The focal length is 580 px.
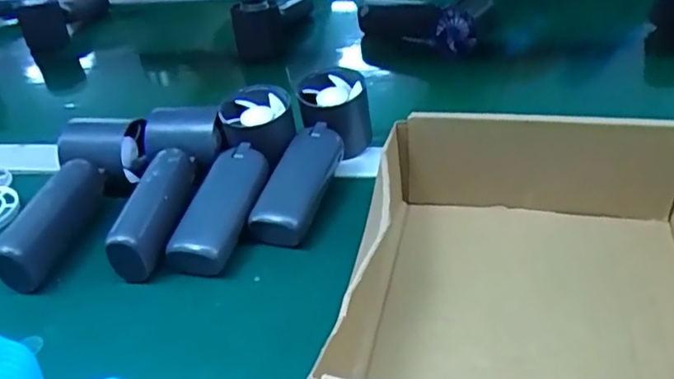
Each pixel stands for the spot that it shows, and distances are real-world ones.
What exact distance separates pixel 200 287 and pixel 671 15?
54.7 cm

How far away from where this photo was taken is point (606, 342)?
0.972ft

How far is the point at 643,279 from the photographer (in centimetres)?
32.3

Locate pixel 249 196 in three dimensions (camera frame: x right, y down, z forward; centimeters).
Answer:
(-6.0, 0.5, 39.3)

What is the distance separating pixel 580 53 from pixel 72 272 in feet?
2.438

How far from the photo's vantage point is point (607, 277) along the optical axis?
0.329 meters

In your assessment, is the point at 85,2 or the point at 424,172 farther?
the point at 85,2

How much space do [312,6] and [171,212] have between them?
477 millimetres

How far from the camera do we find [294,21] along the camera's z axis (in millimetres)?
756

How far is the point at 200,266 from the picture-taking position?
0.363 metres

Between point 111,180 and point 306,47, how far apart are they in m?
0.438

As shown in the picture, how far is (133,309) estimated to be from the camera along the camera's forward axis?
356 mm

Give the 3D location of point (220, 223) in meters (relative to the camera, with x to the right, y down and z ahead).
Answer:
(-0.076, 0.022, 0.374)

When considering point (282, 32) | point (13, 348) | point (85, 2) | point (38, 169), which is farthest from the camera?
point (85, 2)

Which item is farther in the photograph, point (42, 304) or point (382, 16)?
point (382, 16)

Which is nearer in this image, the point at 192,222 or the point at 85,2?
the point at 192,222

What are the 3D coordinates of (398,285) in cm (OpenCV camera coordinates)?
(3.6, 5.7, 34.1)

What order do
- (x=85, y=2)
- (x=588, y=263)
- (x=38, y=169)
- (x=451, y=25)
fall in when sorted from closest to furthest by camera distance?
(x=588, y=263) → (x=38, y=169) → (x=451, y=25) → (x=85, y=2)

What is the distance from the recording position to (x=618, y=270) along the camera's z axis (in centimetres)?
33.2

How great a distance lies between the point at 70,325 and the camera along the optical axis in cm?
34.7

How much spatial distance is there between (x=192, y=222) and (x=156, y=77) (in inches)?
23.64

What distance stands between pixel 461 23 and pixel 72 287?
44.4 centimetres

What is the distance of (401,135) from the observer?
14.65 inches
